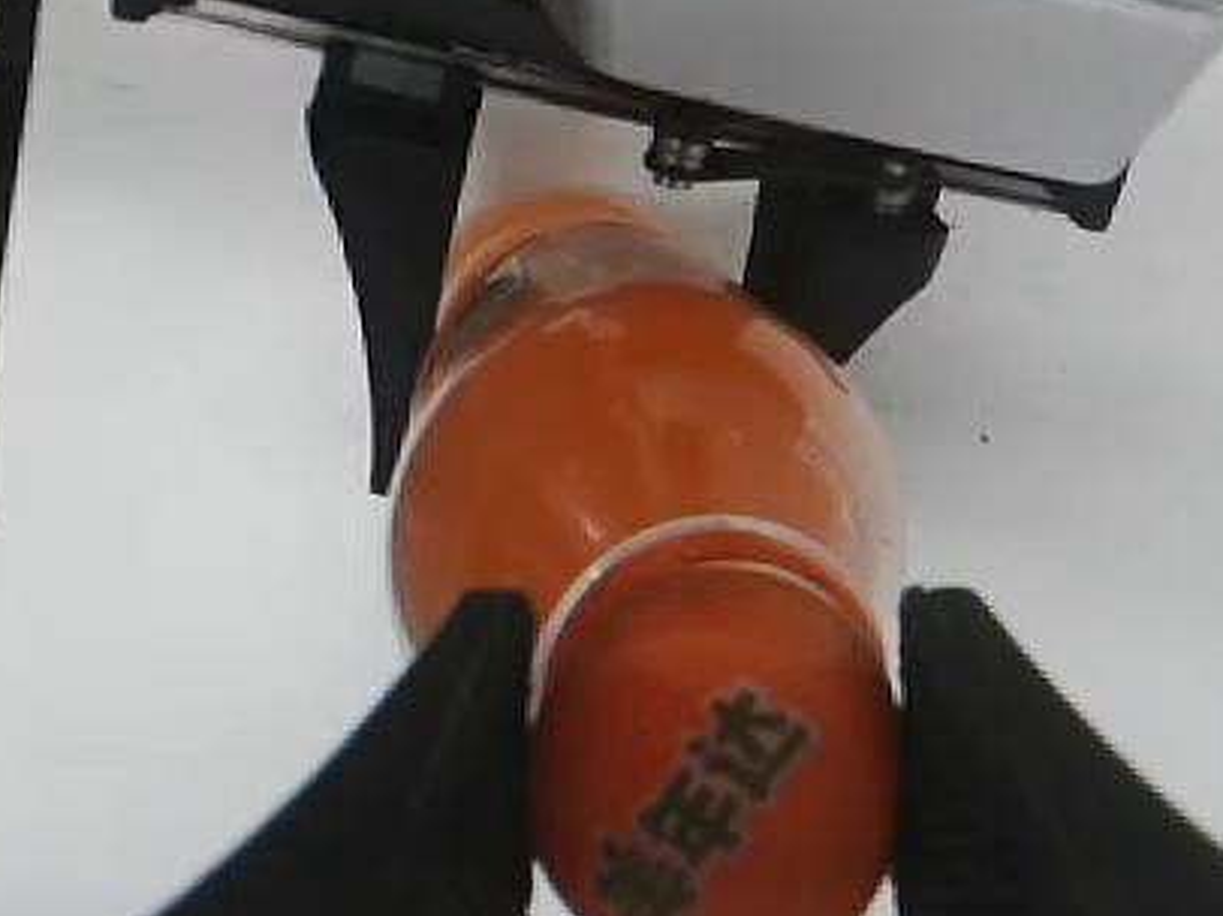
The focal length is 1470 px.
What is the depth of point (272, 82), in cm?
32.1
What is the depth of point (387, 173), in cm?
22.6
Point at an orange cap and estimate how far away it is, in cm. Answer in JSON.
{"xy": [712, 760], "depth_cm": 10.2}
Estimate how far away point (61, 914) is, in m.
0.341
